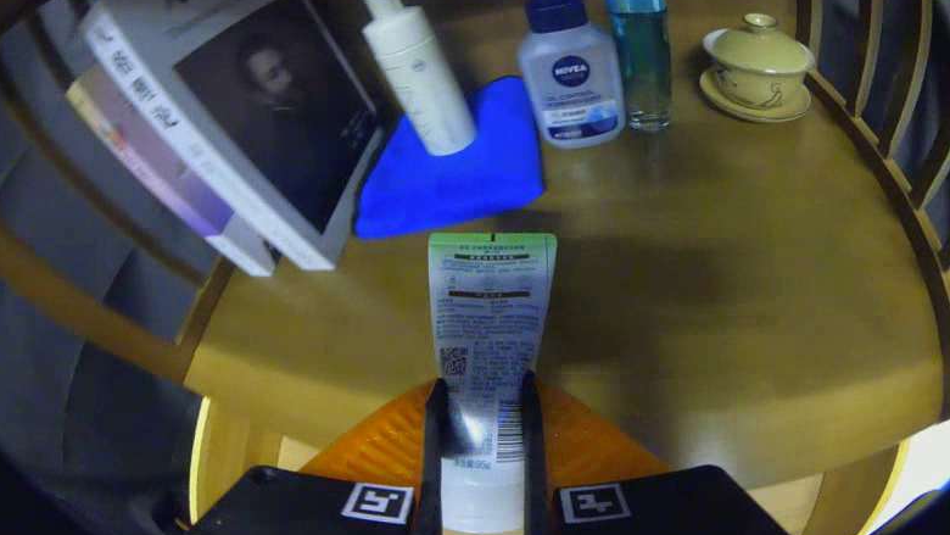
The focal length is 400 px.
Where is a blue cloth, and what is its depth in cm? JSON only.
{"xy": [426, 191], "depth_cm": 26.4}
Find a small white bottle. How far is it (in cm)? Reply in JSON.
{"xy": [400, 35], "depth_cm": 22.1}
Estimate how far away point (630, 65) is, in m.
0.225
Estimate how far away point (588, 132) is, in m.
0.261
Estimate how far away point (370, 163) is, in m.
0.320
